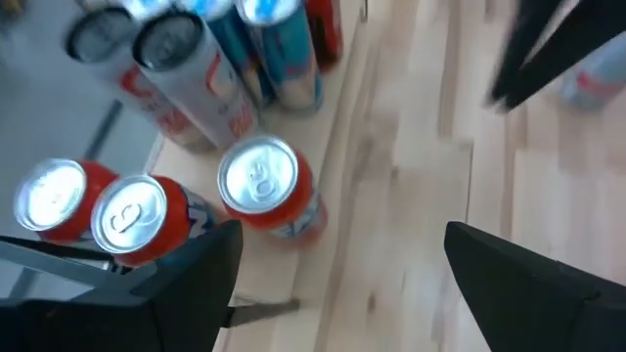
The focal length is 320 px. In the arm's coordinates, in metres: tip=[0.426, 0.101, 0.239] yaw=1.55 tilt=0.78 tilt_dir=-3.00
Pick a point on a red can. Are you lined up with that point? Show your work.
Red can: pixel (60, 190)
Spot straight below the gripper: (364, 290)
Gap right in the image ~ -0.207 m
Gap up in the image ~ 0.058 m
Image right, in the arm's axes = (cos(yaw), sin(yaw)) = (cos(1.55), sin(1.55)) = (0.021, 1.000)
Image up, in the arm's axes = (-sin(yaw), cos(yaw)) = (-1.000, 0.021)
Move = gap right * image right + gap up * image up = -0.207 * (0.021, 1.000) + 0.058 * (-1.000, 0.021) = (-0.062, -0.206) m
Goal = tip + move = (0.426, 0.101) + (-0.062, -0.206) = (0.364, -0.105) m
Length of the move = sqrt((-0.062)**2 + (-0.206)**2) = 0.215 m
Lined up (within 0.02 m)? 0.215 >= 0.02, so no
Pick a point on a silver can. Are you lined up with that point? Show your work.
Silver can: pixel (179, 55)
Spot straight below the gripper: (364, 290)
Gap right in the image ~ -0.109 m
Gap up in the image ~ 0.136 m
Image right, in the arm's axes = (cos(yaw), sin(yaw)) = (cos(1.55), sin(1.55)) = (0.021, 1.000)
Image up, in the arm's axes = (-sin(yaw), cos(yaw)) = (-1.000, 0.021)
Move = gap right * image right + gap up * image up = -0.109 * (0.021, 1.000) + 0.136 * (-1.000, 0.021) = (-0.138, -0.106) m
Goal = tip + move = (0.426, 0.101) + (-0.138, -0.106) = (0.288, -0.005) m
Length of the move = sqrt((-0.138)**2 + (-0.106)**2) = 0.174 m
Lined up (within 0.02 m)? 0.174 >= 0.02, so no
